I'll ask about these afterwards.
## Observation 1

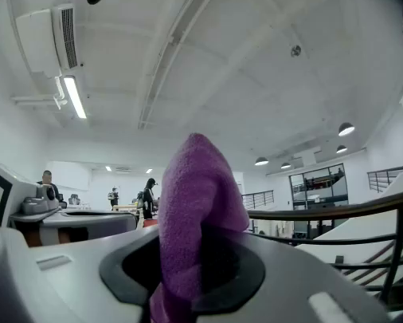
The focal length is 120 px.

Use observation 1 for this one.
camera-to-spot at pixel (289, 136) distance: 4.91 meters.
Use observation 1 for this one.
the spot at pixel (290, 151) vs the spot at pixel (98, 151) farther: The spot at pixel (290, 151).
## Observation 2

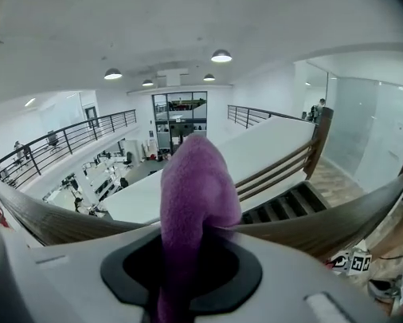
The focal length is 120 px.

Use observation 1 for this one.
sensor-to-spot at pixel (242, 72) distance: 2.24 meters.
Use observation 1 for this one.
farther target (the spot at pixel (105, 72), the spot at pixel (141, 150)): The spot at pixel (141, 150).
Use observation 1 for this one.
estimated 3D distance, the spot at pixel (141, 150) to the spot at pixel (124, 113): 1.28 meters.
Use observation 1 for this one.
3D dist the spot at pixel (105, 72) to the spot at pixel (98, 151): 2.30 meters.
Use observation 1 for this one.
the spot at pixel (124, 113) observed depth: 2.75 meters.
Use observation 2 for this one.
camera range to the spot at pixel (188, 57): 4.26 meters.
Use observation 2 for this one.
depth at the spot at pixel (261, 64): 2.84 meters.
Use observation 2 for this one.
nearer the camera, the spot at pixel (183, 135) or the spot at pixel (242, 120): The spot at pixel (242, 120).
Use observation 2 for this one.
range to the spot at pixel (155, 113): 6.95 meters.
